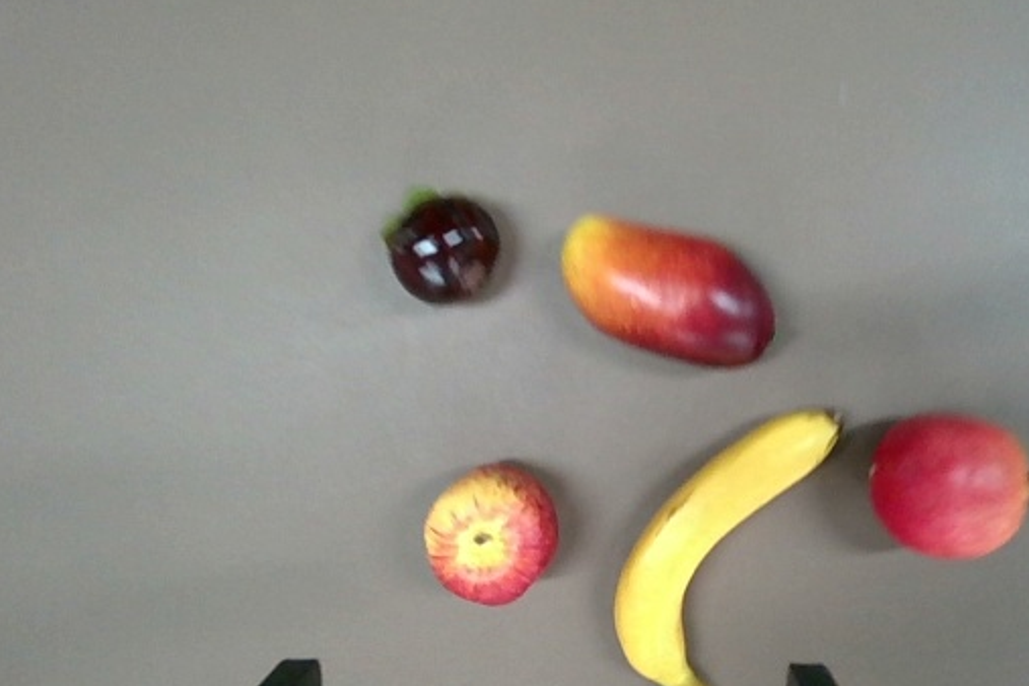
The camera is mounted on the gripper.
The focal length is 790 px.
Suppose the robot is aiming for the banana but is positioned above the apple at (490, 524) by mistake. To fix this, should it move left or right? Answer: right
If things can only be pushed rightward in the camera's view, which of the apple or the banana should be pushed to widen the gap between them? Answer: the banana
